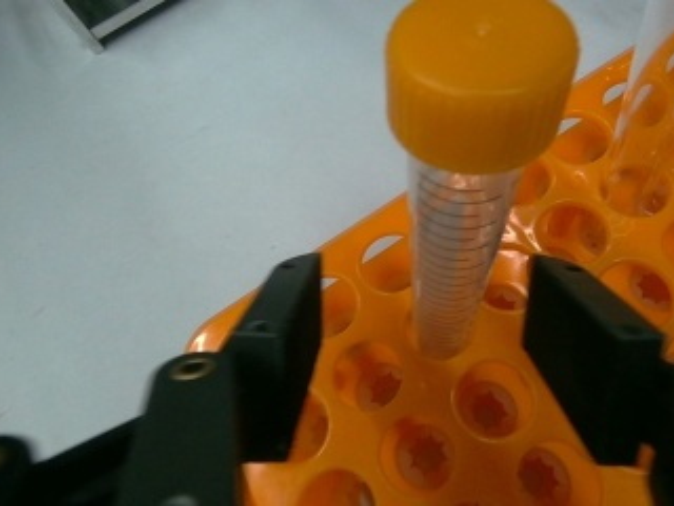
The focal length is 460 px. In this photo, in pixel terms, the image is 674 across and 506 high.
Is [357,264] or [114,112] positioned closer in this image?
[357,264]

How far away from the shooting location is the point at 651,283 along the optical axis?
0.112 metres

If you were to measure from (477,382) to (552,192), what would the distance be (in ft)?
0.189

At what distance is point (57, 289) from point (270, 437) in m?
0.182

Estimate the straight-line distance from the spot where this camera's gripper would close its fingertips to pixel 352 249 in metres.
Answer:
0.027

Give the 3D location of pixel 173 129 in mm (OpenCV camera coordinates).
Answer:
(-82, -63, 241)

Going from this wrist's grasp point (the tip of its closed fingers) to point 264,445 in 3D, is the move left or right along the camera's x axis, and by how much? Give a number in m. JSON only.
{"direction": "left", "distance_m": 0.030}

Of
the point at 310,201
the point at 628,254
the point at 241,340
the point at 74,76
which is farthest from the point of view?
the point at 74,76

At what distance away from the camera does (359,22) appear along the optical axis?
0.802 feet

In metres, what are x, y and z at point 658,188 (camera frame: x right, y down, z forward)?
(0.091, -0.018, 0.121)

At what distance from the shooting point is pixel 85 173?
9.51 inches

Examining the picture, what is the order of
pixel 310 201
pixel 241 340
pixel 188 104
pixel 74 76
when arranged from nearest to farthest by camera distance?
pixel 241 340 < pixel 310 201 < pixel 188 104 < pixel 74 76

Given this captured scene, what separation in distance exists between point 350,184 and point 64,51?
21.0 cm

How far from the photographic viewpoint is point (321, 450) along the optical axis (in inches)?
4.39

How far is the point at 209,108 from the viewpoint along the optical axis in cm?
24.2

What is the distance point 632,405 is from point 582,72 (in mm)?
185

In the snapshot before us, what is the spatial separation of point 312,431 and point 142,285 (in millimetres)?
121

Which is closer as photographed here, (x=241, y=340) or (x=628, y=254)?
(x=241, y=340)

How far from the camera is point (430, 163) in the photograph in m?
0.053

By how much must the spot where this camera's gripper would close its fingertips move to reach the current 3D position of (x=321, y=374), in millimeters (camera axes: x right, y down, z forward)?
(-23, 25, 9)

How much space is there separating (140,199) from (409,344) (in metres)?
0.163

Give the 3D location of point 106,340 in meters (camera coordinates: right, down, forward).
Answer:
(-0.094, 0.036, 0.197)

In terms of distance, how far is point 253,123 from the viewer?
0.230m

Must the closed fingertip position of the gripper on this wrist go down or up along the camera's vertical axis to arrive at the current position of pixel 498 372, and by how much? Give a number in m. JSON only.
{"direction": "down", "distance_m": 0.023}

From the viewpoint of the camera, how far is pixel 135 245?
21.5 cm

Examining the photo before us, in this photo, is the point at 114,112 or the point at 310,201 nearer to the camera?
the point at 310,201

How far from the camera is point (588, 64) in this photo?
199 millimetres
